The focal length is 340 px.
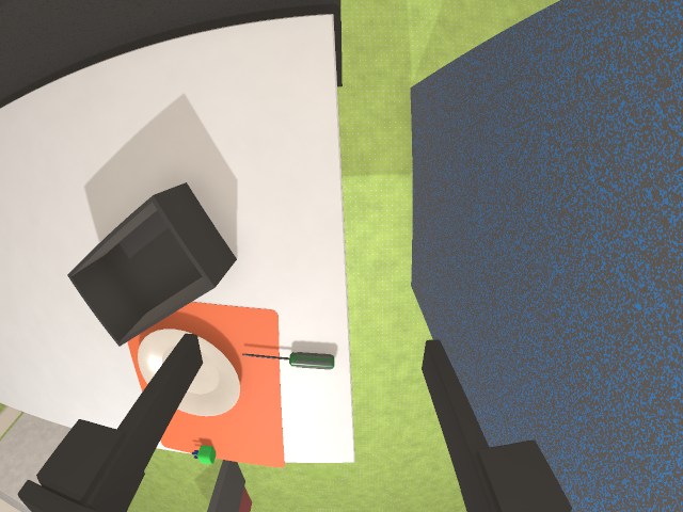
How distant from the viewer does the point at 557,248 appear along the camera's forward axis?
1.132ft

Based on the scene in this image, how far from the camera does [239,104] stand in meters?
0.374

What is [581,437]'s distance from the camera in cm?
27.1

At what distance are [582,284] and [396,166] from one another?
0.961m

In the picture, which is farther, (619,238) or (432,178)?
(432,178)

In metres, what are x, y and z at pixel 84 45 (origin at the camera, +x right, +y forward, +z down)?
(-0.337, 0.303, -0.276)

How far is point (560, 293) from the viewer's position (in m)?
0.340

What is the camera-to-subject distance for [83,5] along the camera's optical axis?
0.206 metres

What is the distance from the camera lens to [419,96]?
96.6 cm

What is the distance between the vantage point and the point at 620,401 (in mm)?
221

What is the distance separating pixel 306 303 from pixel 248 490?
7.099ft

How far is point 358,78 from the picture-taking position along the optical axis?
1084mm

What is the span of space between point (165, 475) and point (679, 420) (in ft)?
8.933

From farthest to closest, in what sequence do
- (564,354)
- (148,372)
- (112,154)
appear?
1. (148,372)
2. (112,154)
3. (564,354)

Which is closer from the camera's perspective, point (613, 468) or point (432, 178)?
point (613, 468)

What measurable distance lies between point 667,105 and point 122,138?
0.587 meters

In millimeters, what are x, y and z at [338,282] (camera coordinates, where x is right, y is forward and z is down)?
(-4, 454, 34)
